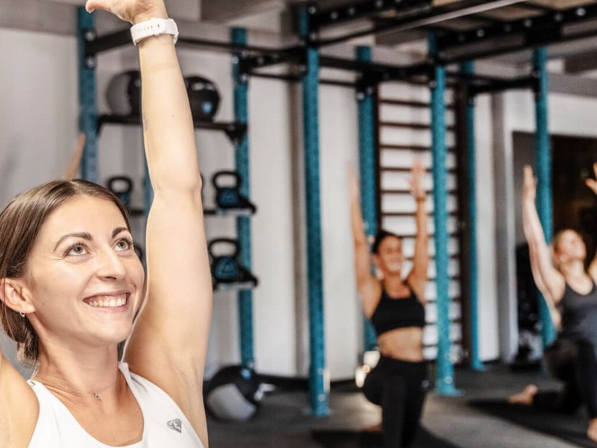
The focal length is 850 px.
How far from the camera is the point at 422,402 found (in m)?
4.32

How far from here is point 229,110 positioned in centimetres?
636

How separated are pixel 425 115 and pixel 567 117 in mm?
2003

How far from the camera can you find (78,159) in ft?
16.4

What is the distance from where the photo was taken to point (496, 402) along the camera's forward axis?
5817mm

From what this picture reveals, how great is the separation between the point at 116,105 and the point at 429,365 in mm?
3652

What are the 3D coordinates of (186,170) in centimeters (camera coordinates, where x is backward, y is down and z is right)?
(-122, -8, -16)

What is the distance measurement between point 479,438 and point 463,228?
9.74 feet

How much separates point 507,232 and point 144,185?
12.0 feet

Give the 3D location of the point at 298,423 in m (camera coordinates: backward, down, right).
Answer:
(-5.46, 1.27, 0.00)

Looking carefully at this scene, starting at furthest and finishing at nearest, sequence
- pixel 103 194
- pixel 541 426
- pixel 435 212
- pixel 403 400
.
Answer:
1. pixel 435 212
2. pixel 541 426
3. pixel 403 400
4. pixel 103 194

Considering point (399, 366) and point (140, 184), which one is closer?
point (399, 366)

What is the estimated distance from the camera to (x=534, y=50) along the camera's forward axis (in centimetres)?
711

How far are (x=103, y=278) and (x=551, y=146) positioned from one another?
411 inches

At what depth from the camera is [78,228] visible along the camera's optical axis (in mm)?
1044

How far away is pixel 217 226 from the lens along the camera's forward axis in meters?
6.31

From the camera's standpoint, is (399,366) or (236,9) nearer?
(399,366)

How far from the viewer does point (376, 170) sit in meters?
7.03

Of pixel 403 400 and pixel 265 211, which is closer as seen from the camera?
pixel 403 400

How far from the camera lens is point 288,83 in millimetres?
6721

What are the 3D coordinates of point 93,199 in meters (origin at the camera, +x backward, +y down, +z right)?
(-1.08, -0.03, -0.25)

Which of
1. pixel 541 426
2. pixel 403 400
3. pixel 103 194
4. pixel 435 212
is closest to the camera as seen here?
pixel 103 194

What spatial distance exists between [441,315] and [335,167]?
154cm
